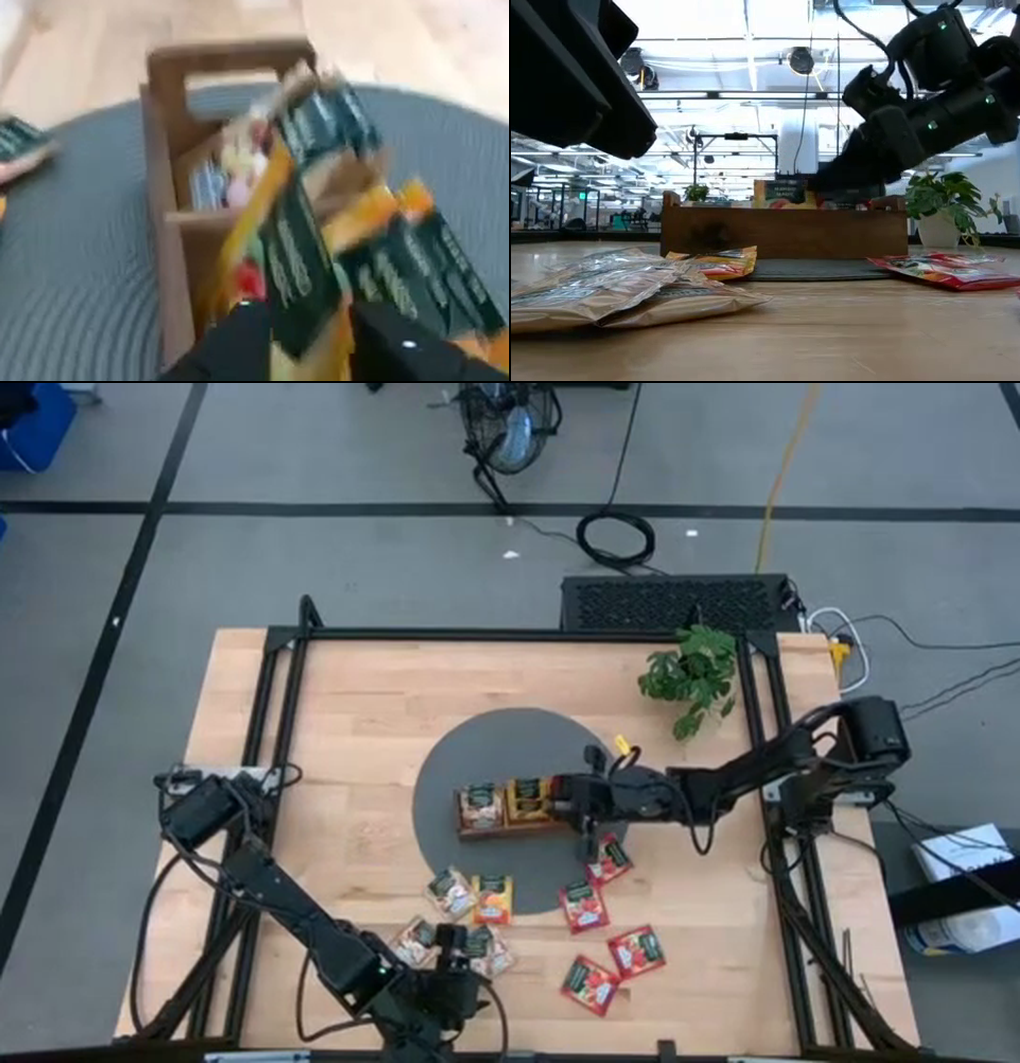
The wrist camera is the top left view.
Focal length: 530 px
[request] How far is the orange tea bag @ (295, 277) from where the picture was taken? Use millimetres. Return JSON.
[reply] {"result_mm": 130}
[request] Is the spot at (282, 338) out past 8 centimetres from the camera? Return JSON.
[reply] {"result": true}
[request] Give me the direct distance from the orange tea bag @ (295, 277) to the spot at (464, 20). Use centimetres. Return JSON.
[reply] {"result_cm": 34.7}
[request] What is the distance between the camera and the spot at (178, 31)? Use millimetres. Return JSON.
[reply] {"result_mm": 371}
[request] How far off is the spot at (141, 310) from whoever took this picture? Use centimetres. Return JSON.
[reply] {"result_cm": 19.3}
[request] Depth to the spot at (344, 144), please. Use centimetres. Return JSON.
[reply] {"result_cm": 17.1}
